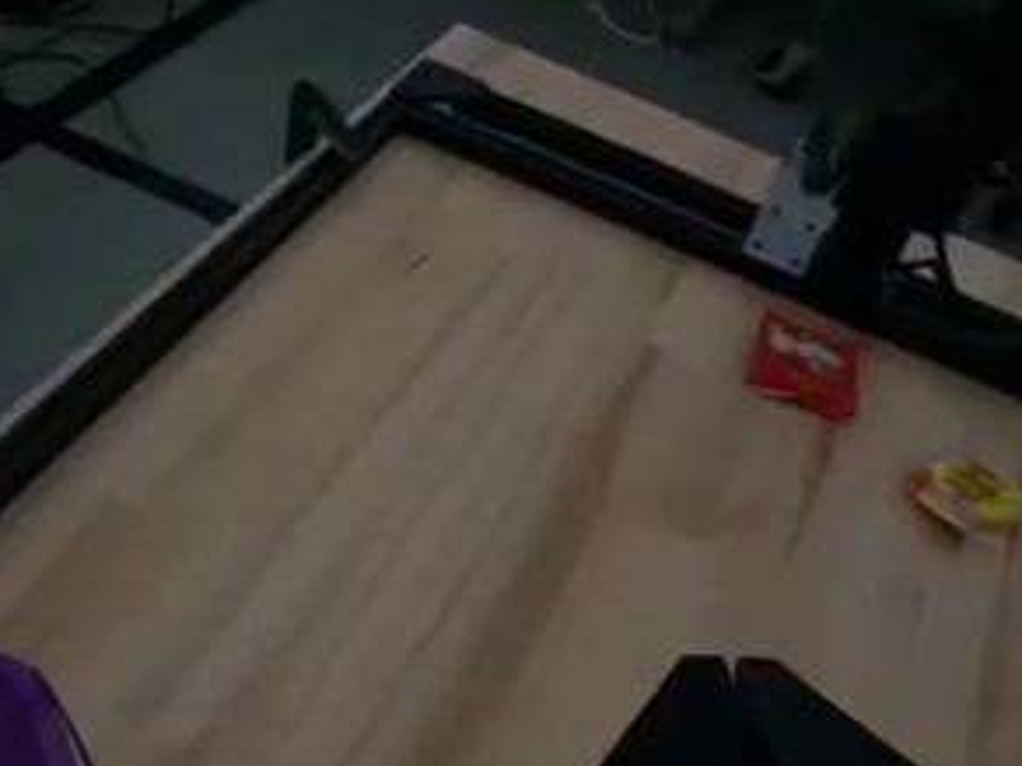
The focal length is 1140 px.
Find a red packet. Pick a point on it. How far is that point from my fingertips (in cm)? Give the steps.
Where the fingertips would meet: pixel (742, 719), depth ≈ 11.0 cm
Red packet: pixel (796, 358), depth ≈ 81.5 cm
Forward = object depth - fingertip depth = 81.5 - 11.0 = 70.5 cm
Right of the fingertips ≈ 10.4 cm
Down from the fingertips ≈ -13.6 cm
Straight-line distance = √(forward² + right² + down²) = √(70.5² + 10.4² + (-13.6)²) = 72.5 cm
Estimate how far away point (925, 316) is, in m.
0.868
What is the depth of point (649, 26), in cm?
288.2
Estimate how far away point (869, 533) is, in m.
0.734
